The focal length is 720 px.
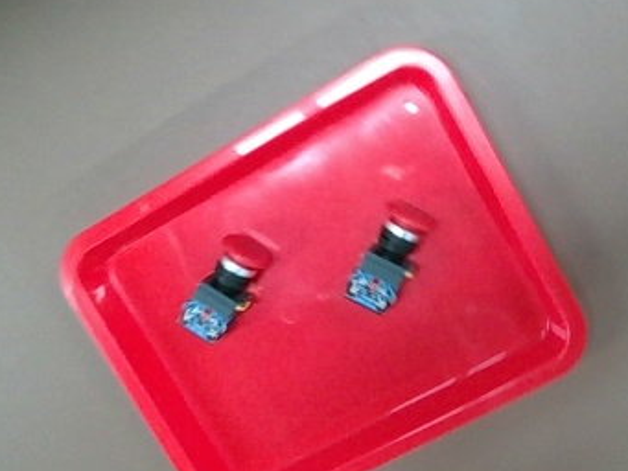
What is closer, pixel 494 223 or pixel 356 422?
pixel 494 223

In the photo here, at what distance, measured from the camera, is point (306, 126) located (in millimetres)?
513

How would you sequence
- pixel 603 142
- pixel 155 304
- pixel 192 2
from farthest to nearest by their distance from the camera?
1. pixel 155 304
2. pixel 192 2
3. pixel 603 142

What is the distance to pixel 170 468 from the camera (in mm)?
597

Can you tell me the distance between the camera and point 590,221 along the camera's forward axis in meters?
0.507

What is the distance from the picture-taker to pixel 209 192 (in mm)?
546

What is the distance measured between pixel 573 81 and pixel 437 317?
19.9 cm

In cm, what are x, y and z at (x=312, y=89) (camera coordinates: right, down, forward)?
(0.0, -10.8, 52.9)

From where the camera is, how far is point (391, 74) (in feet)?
1.615

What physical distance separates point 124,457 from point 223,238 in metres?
0.207

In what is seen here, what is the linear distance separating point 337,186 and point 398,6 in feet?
0.450

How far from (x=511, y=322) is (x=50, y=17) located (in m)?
0.415

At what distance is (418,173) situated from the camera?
523 millimetres

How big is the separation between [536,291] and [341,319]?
0.490 feet

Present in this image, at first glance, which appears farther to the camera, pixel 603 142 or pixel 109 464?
pixel 109 464

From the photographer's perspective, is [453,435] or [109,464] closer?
[453,435]

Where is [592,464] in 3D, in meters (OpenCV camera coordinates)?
(0.216, 0.178, 0.533)

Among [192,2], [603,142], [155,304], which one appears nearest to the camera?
[603,142]

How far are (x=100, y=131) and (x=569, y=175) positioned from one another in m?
0.354

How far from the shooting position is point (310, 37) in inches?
20.60

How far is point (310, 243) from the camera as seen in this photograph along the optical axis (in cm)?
54.6

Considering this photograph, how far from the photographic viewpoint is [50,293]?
0.591 metres

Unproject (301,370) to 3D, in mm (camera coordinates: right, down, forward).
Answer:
(-9, 106, 564)
